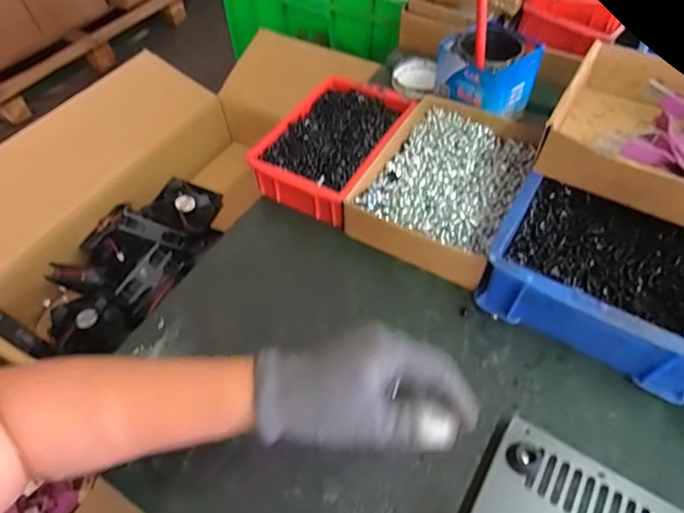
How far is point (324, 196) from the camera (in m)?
0.534
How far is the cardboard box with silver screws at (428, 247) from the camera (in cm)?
52.1
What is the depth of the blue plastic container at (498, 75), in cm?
58.3
